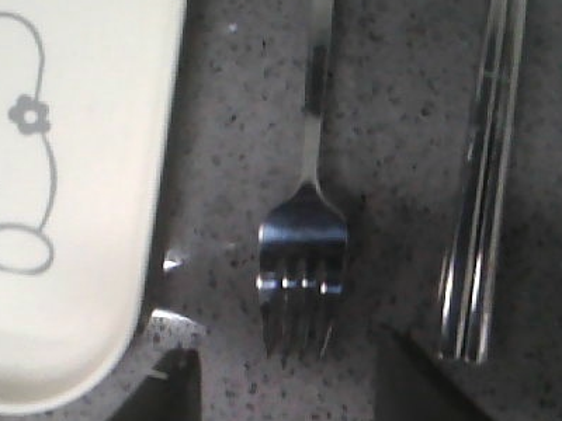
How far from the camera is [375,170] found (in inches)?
7.89

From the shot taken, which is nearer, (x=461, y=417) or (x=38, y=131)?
(x=461, y=417)

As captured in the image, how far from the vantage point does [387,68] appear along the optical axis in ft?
0.65

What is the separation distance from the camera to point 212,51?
0.20m

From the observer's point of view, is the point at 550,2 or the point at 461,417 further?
the point at 550,2

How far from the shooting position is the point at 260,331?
8.00 inches

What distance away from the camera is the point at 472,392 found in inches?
8.02

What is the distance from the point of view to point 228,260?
202mm

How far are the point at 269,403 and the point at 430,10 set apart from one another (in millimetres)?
123

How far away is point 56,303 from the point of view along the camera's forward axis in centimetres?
20.2

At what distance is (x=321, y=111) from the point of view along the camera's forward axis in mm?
198

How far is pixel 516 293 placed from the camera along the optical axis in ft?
0.66

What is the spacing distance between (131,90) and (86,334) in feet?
0.24

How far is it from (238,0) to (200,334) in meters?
0.10

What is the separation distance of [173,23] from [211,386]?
0.10 meters

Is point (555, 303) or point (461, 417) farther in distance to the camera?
point (555, 303)

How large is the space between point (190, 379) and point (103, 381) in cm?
11.6

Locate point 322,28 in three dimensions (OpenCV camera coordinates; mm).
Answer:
(12, -52, 197)

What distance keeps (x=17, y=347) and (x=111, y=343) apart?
30 millimetres

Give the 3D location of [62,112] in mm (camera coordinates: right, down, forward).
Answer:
(-63, -28, 198)

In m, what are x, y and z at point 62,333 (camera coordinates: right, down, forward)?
(-0.064, 0.036, 0.202)
